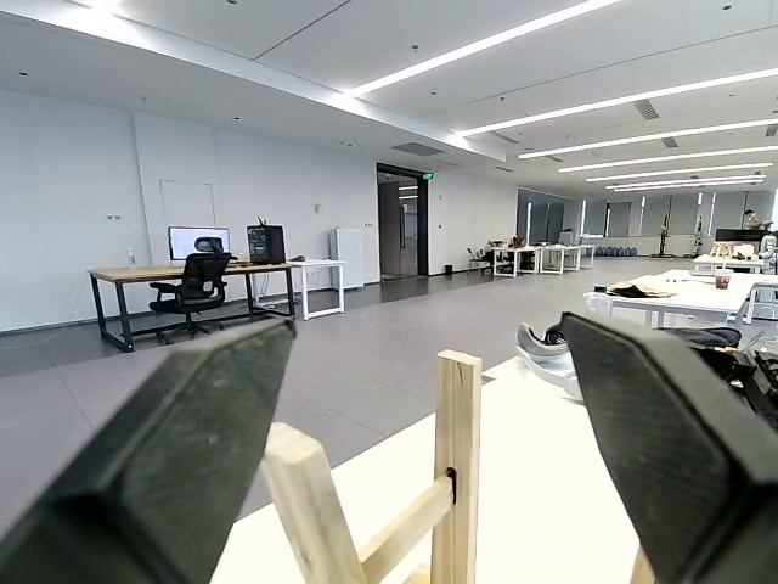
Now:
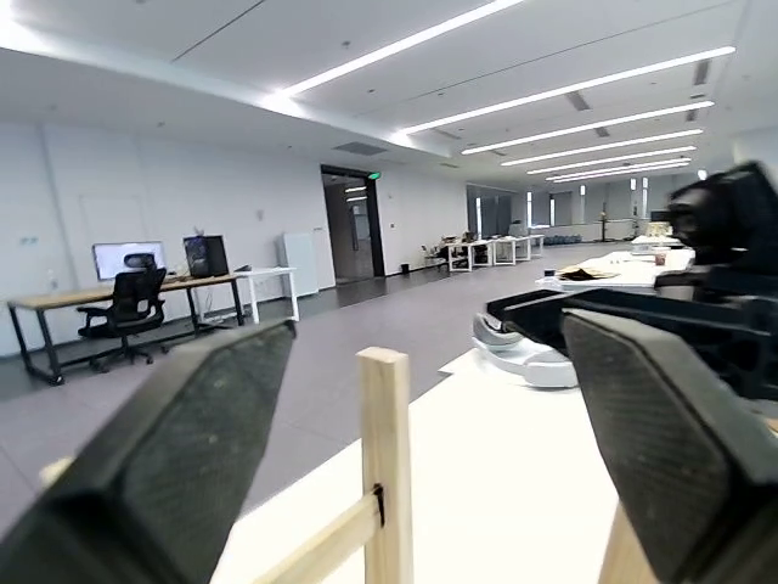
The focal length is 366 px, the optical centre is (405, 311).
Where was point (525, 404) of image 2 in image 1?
[567, 416]
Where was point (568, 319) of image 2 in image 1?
on the gripper
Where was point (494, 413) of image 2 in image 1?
[533, 419]
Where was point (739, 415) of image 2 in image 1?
on the gripper
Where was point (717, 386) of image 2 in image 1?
on the gripper
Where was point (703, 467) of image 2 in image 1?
on the gripper
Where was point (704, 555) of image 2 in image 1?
on the gripper
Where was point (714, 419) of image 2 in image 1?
on the gripper
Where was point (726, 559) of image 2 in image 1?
on the gripper
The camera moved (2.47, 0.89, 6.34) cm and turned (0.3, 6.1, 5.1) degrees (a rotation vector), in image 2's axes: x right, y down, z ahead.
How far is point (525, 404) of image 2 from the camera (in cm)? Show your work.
Match in image 1: (567, 416)
Lens distortion: small
Without the rotation = (567, 416) rotated by (-0.3, -6.1, -5.1) degrees = (531, 401)
Parallax in x = 531 - 525 = 6 px, too small to triangulate
Estimated depth ≈ 60.8 cm
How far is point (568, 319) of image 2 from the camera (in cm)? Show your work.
Match in image 1: it moves with the camera, so can't triangulate
Estimated depth ≈ 9.3 cm
